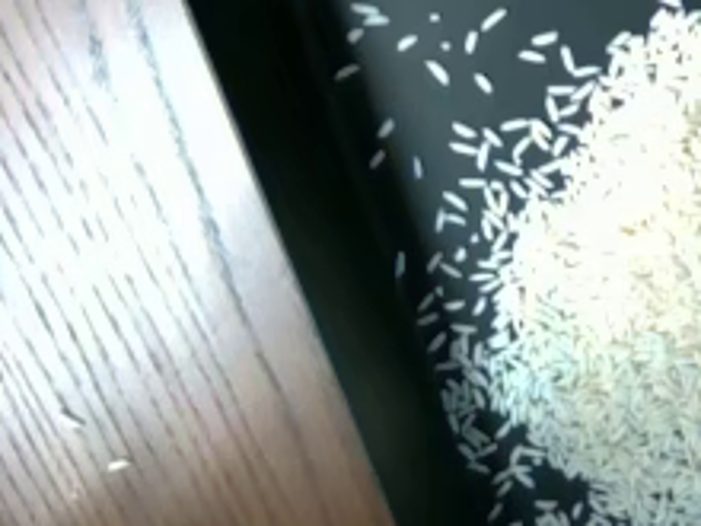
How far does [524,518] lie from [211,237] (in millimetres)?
114

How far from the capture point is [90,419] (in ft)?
1.013

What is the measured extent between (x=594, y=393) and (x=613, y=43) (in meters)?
0.091

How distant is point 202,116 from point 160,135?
1.2cm

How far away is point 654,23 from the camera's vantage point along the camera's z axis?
9.18 inches

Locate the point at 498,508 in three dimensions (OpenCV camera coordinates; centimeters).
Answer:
(4.2, 6.9, 28.7)

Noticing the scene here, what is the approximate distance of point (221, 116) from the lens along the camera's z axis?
0.268 m

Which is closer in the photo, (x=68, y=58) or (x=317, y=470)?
(x=68, y=58)

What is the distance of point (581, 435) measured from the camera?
27.3 centimetres

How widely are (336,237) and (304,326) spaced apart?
0.121 feet

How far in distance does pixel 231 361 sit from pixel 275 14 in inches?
3.76

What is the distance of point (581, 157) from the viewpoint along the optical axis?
24.7 centimetres

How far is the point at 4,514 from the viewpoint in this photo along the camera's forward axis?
326mm

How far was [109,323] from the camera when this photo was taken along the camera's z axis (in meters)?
0.296

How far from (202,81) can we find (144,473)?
0.380 feet

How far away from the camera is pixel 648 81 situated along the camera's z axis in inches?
9.36

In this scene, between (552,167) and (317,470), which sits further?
(317,470)

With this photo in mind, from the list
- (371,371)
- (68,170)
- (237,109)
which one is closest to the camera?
(237,109)

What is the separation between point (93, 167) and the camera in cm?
28.1

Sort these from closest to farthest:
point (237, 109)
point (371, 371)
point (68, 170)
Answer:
point (237, 109) → point (371, 371) → point (68, 170)

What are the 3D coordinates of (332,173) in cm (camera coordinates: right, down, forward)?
(-0.3, -2.1, 25.9)

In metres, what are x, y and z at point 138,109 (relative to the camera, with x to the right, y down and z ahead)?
(-0.050, -0.037, 0.273)
